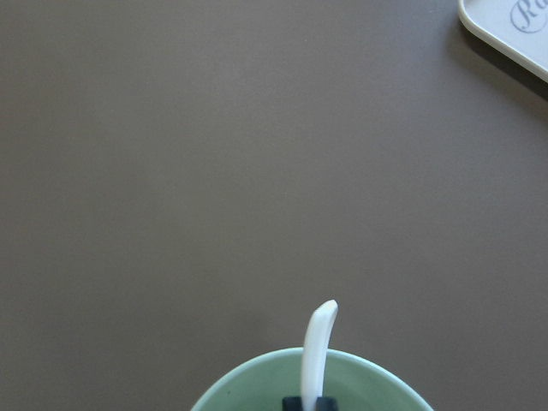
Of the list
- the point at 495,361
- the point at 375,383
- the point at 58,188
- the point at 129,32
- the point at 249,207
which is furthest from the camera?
the point at 129,32

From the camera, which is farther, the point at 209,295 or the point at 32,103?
the point at 32,103

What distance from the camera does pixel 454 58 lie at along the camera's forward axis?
285 mm

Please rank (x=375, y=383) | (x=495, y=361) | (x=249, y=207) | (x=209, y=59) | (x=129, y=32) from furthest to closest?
(x=129, y=32)
(x=209, y=59)
(x=249, y=207)
(x=495, y=361)
(x=375, y=383)

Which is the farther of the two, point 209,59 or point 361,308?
point 209,59

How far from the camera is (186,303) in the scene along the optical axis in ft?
0.83

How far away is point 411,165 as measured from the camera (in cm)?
26.3

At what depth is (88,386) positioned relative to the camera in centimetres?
24.4

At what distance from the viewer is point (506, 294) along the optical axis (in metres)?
0.23

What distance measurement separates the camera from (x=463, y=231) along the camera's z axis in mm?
244

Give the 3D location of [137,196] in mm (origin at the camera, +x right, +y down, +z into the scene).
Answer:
(-98, -6, 283)

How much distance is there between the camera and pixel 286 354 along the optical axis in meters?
0.20

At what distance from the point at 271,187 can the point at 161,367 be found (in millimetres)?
133

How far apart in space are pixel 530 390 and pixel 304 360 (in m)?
0.13

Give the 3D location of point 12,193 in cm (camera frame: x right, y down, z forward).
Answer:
(-19.9, -0.8, 29.9)

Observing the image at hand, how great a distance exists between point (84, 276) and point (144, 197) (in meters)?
0.07

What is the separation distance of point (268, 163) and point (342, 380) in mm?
146

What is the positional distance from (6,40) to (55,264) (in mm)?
223

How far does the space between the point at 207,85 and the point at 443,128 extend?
17.6cm

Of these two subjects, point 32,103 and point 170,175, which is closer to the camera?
point 170,175

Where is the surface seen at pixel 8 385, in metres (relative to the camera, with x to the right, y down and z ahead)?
(-0.171, 0.116, 0.251)

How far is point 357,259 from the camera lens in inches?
9.73

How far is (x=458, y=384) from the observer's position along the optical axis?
0.22 meters
